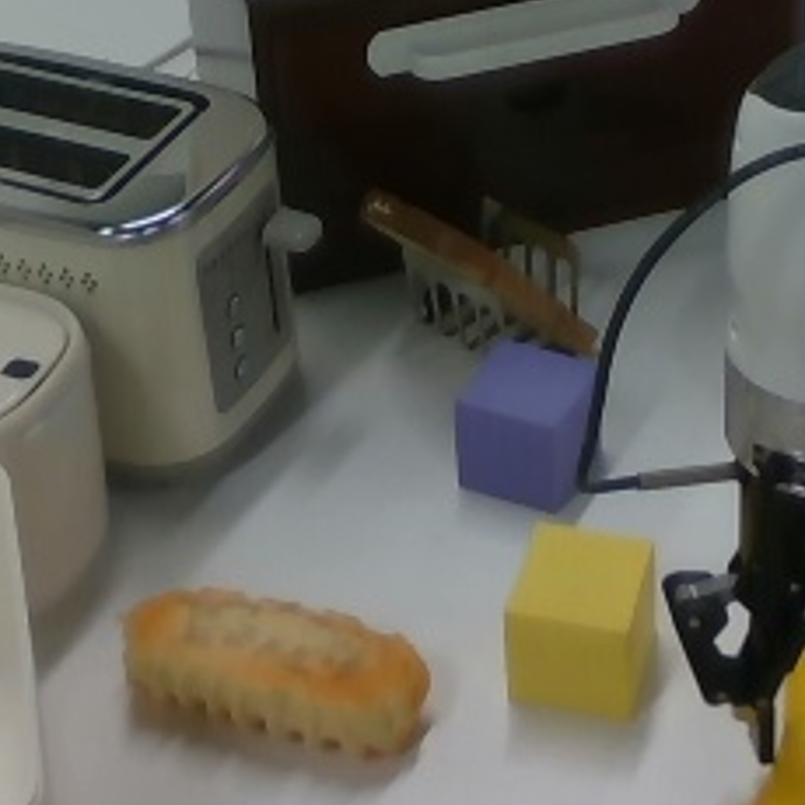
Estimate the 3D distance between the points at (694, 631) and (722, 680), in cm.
3.4
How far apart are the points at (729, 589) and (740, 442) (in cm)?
8.7
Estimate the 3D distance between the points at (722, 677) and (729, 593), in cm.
4.3
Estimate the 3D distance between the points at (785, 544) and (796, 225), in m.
0.16
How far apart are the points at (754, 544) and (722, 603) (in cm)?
4.1
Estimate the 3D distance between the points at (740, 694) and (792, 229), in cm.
26.6
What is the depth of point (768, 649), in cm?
92.9
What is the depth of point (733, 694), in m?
0.94
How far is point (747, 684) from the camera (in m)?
0.94
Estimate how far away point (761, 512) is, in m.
0.88
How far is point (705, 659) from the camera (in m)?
0.92
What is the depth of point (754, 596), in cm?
90.6
